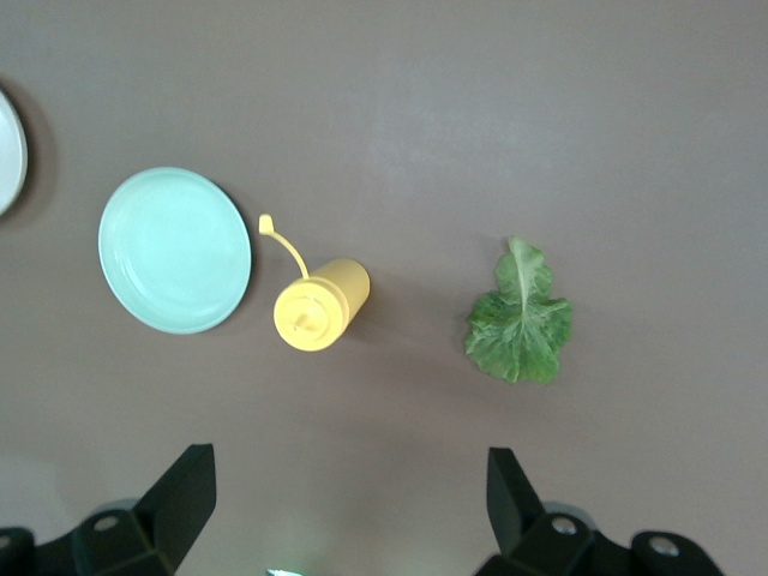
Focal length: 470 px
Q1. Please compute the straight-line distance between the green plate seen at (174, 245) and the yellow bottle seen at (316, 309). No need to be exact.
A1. 28 cm

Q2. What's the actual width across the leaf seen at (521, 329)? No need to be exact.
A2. 11 cm

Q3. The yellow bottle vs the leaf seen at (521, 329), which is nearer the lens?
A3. the yellow bottle

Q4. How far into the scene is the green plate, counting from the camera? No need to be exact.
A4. 57 cm

